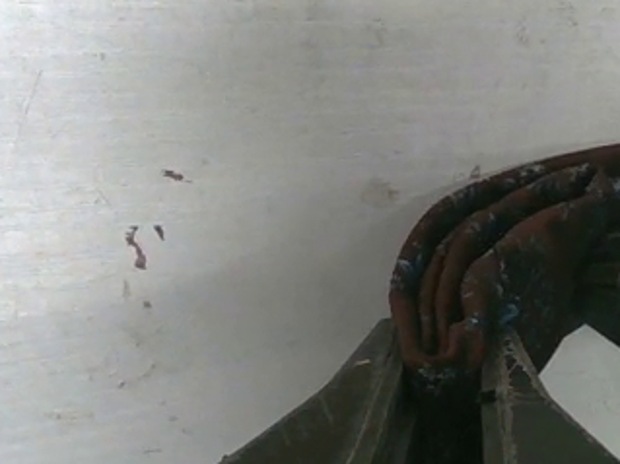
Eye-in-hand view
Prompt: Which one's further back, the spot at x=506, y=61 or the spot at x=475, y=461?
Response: The spot at x=506, y=61

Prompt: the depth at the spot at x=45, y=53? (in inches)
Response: Around 6.4 inches

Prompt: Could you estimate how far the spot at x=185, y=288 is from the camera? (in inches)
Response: Around 7.0 inches

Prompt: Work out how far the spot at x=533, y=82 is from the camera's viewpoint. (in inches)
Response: Around 6.7 inches

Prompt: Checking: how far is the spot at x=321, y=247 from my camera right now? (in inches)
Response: Around 7.0 inches

